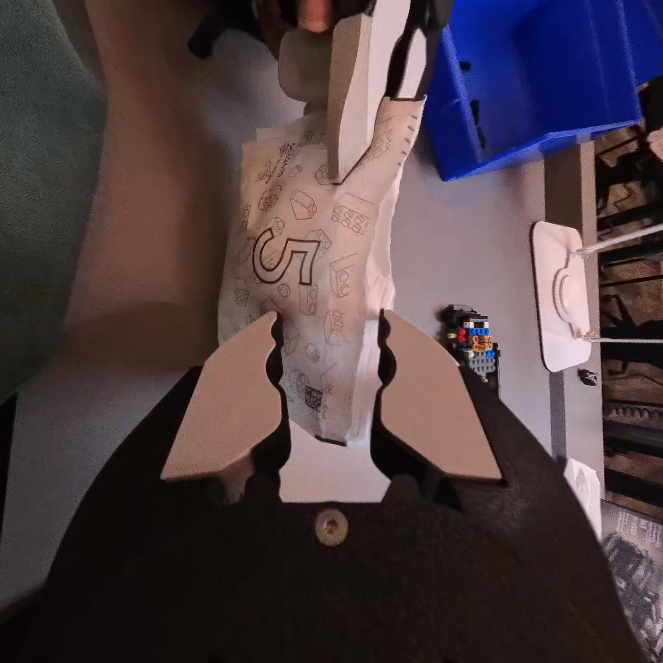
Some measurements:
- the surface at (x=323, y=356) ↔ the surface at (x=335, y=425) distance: 32 mm
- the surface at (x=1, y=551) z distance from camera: 137 mm
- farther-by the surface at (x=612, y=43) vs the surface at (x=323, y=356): 221 mm
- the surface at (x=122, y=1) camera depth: 173 mm
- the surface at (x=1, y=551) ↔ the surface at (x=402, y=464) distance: 206 mm
